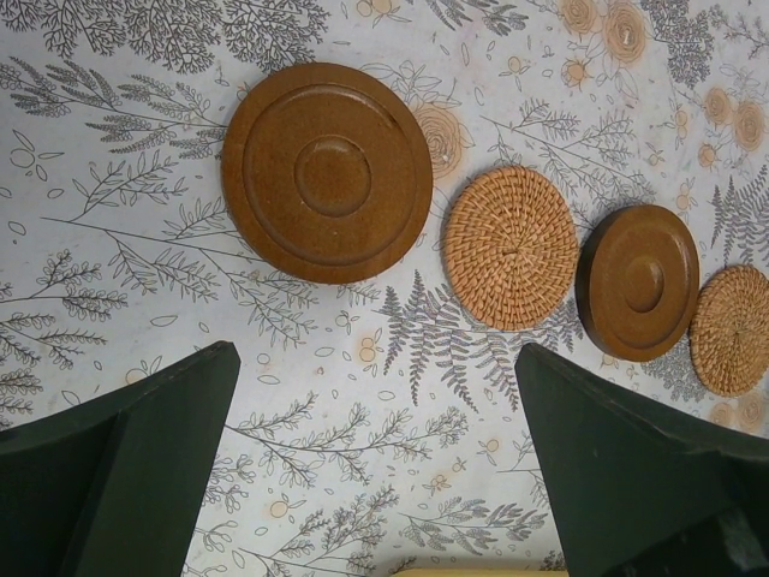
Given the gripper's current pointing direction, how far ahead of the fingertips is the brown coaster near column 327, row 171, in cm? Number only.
11.7
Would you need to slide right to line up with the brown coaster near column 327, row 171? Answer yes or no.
no
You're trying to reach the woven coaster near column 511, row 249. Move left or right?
right
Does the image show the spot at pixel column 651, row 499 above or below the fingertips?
below
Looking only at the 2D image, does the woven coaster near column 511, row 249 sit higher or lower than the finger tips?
higher
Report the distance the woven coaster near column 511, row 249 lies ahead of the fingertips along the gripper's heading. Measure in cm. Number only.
12.0
